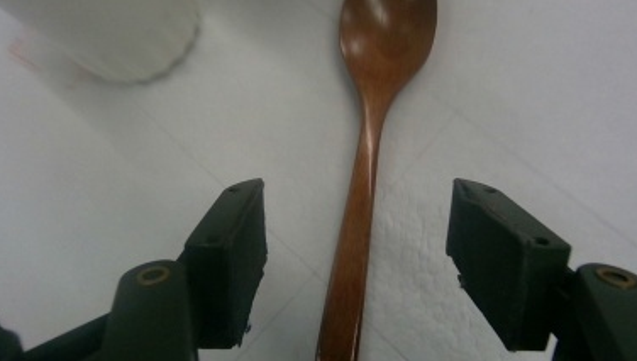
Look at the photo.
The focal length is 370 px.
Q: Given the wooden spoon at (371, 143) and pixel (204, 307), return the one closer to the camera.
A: pixel (204, 307)
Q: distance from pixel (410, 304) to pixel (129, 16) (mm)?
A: Approximately 153mm.
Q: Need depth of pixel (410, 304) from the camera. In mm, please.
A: The camera is 145mm from pixel (410, 304).
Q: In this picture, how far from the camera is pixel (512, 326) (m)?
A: Looks like 0.072m.
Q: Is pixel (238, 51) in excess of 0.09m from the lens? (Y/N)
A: Y
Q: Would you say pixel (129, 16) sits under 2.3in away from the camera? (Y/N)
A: N
